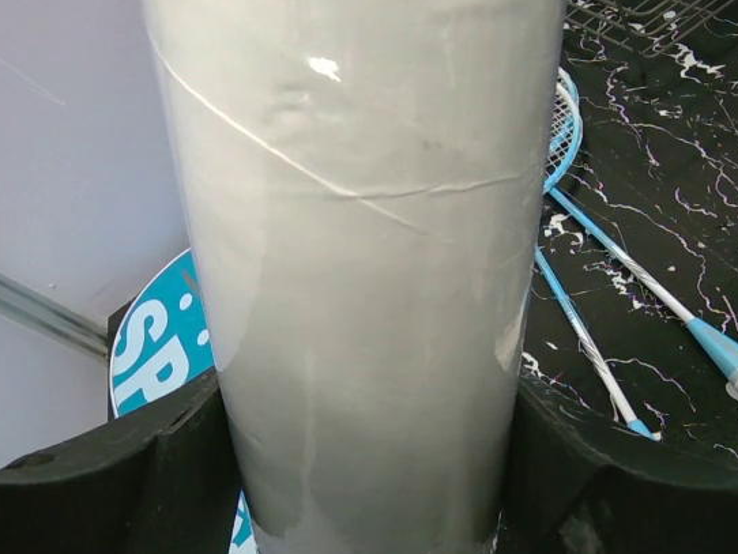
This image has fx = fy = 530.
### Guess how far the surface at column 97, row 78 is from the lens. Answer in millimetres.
554

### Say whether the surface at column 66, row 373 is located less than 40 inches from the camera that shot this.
yes

